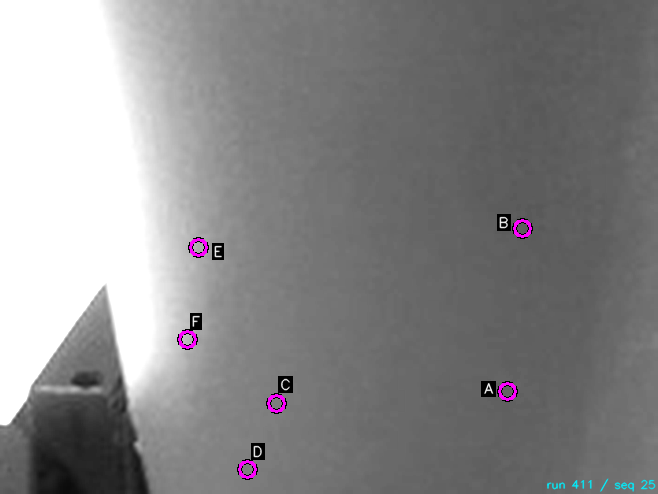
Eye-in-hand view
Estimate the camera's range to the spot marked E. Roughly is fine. 5cm
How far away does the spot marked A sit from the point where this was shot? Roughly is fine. 5cm
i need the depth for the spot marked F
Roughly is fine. 5cm
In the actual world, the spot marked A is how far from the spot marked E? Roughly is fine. 2cm
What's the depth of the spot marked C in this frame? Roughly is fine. 5cm
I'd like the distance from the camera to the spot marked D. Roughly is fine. 6cm
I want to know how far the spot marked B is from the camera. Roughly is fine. 4cm
